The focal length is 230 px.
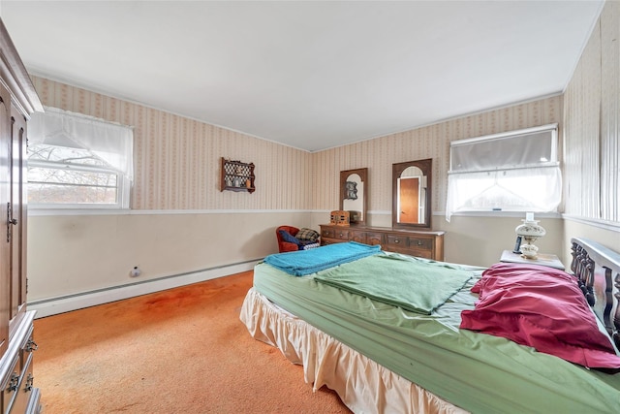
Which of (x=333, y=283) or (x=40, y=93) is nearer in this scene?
(x=333, y=283)

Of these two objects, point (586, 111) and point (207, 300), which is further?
point (207, 300)

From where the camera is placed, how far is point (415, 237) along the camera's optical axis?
3.24 m

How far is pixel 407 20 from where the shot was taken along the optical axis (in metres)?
1.63

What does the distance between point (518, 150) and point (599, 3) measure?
1.65 metres

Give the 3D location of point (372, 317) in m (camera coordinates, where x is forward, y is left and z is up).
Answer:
(1.25, -0.34, -0.61)

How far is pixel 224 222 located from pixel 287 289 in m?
2.44

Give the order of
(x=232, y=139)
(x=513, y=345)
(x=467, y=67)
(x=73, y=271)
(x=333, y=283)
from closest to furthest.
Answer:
(x=513, y=345), (x=333, y=283), (x=467, y=67), (x=73, y=271), (x=232, y=139)

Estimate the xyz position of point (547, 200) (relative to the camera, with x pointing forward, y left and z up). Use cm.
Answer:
(266, -278, 8)

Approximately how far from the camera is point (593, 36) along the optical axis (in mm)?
1668

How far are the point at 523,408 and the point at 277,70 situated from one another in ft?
8.87

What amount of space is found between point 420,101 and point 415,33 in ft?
4.04

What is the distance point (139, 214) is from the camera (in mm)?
3016

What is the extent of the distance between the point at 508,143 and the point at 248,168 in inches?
150

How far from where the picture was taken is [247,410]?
133cm

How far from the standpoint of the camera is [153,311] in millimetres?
2527

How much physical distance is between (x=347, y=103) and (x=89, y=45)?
2.54 meters

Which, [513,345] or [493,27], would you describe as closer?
[513,345]

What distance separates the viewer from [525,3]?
4.89ft

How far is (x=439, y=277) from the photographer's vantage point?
69.4 inches

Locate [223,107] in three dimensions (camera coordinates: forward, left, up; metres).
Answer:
(3.05, 1.16, 1.34)

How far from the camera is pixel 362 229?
12.6 feet

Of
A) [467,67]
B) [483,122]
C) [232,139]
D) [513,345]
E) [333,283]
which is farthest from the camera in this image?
[232,139]
